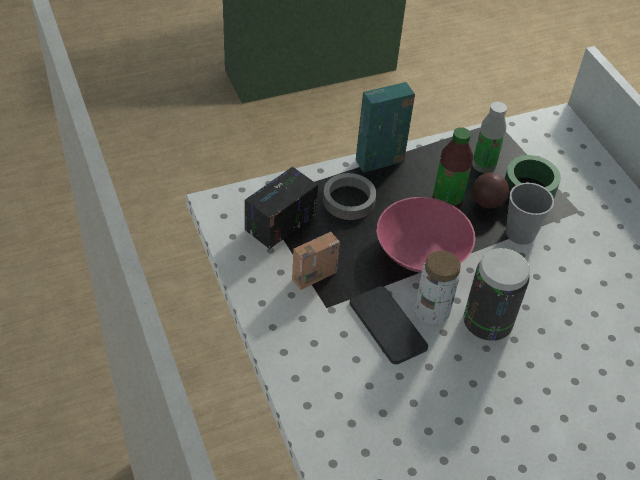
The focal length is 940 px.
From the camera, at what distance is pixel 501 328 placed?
1.52 m

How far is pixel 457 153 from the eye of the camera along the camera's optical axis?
1642 millimetres

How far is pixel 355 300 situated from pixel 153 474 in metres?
0.43

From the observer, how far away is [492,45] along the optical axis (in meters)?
3.62

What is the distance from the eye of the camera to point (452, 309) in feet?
5.21

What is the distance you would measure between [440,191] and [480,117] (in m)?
1.70

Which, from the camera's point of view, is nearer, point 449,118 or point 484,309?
point 484,309

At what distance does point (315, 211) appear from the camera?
1707mm

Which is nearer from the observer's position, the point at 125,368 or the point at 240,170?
the point at 125,368

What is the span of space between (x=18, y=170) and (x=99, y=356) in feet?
2.64

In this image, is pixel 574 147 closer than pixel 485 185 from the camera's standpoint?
No

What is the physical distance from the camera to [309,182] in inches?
65.31

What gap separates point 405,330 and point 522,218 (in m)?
0.30

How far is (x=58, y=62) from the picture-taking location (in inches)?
47.86

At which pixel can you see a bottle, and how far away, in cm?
[490, 139], 174.7 cm

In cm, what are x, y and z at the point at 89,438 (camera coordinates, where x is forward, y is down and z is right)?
(242.7, 51.5, -59.8)

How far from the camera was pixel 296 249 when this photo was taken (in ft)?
5.09

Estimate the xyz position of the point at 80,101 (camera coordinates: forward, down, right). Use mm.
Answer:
(1168, -173, -299)
